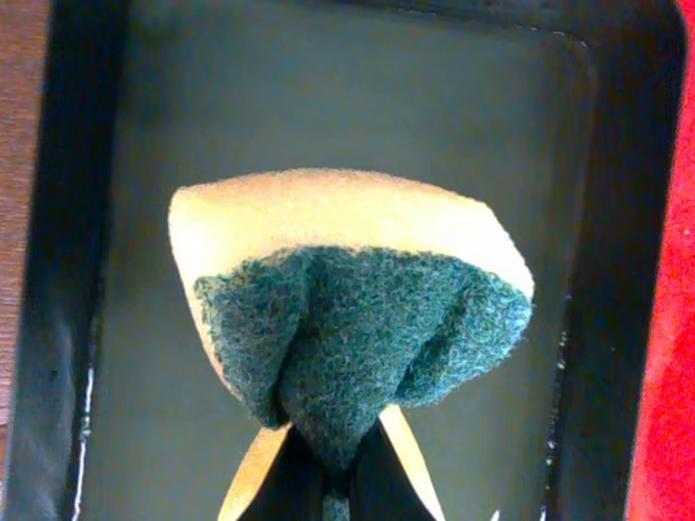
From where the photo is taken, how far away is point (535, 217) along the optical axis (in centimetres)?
18.2

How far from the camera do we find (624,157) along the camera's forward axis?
0.163 meters

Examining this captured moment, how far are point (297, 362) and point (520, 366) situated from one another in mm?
137

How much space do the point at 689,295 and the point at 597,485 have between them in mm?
88

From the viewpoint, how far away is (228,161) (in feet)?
0.560

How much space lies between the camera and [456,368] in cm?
7.5

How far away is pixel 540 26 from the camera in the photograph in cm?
17.4

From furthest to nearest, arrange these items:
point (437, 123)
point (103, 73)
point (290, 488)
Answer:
1. point (437, 123)
2. point (103, 73)
3. point (290, 488)

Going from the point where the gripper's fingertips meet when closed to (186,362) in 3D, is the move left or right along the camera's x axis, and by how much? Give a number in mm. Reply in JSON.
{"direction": "left", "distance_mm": 57}

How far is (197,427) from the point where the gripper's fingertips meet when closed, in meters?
0.098

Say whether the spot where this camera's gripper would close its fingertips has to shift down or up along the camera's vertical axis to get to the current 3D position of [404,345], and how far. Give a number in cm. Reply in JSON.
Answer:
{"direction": "up", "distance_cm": 2.1}

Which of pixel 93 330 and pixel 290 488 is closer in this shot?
pixel 290 488

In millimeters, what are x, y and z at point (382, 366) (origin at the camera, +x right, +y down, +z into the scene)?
(5, 16, 70)

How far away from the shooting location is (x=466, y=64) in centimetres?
17.7

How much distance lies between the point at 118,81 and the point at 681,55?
0.605 feet

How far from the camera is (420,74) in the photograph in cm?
17.6

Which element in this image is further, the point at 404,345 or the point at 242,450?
the point at 242,450

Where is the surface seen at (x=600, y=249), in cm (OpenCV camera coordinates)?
(9.1, -0.4, 17.0)

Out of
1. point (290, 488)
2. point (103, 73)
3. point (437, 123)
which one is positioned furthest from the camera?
point (437, 123)

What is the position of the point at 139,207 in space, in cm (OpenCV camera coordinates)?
(-7.5, -1.9, 16.8)

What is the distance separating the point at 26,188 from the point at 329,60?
4.74 inches

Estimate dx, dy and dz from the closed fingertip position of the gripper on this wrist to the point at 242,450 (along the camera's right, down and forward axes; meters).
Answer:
(-0.037, 0.037, 0.079)

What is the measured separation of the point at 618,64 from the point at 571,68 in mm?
18

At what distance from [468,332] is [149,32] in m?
0.160

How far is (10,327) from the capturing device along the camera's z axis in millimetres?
170

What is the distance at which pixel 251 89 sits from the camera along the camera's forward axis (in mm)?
171

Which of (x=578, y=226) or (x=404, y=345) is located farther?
(x=578, y=226)
